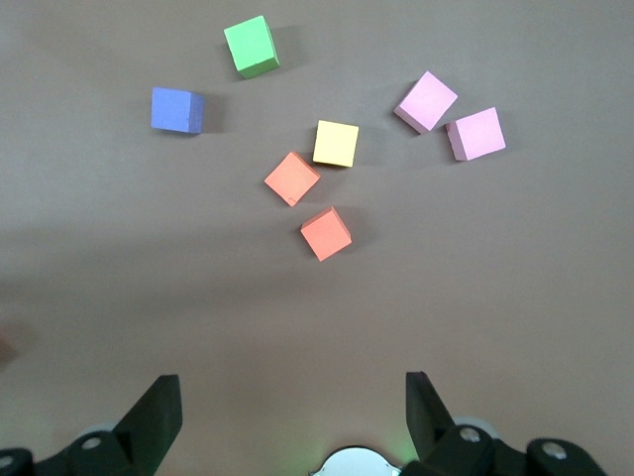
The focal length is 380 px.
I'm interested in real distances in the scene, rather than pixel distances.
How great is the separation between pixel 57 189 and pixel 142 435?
70.5 cm

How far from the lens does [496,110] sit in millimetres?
609

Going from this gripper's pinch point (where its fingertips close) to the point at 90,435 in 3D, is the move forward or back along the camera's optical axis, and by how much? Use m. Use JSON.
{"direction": "back", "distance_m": 0.059}

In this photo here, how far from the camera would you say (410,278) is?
670 millimetres

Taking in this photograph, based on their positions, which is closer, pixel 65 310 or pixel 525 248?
pixel 525 248

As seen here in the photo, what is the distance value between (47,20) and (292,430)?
2.743ft

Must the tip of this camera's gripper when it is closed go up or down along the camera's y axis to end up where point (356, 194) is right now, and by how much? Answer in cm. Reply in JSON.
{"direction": "up", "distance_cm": 13.5}

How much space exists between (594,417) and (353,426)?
447mm

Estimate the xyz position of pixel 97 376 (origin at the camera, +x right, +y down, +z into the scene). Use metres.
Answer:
(-0.434, 0.267, 0.743)

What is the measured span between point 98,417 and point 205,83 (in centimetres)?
68.0

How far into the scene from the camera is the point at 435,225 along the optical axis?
25.57 inches

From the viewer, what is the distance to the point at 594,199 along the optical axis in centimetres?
62.6

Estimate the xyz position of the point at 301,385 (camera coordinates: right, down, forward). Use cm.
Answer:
(-3.3, 27.5, 72.2)

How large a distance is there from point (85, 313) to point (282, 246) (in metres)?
0.401

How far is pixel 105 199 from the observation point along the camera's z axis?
672 mm

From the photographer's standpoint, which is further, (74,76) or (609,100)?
(74,76)

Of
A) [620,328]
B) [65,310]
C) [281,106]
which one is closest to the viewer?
[281,106]

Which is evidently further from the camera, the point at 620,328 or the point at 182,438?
the point at 182,438

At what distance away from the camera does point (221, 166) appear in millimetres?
651

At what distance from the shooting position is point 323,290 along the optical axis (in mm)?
684

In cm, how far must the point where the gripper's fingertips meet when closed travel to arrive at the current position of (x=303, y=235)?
50.3

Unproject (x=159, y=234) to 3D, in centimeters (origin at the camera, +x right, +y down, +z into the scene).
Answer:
(-28.3, -0.9, 67.9)

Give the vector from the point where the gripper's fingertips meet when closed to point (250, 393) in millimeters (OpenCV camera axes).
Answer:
(-122, 234, 568)

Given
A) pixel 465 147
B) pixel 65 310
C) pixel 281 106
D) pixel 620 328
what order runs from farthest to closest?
pixel 65 310, pixel 620 328, pixel 281 106, pixel 465 147

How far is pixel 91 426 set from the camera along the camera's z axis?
2.522 feet

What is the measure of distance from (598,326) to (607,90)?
0.395 meters

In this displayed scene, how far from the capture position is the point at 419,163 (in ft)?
2.070
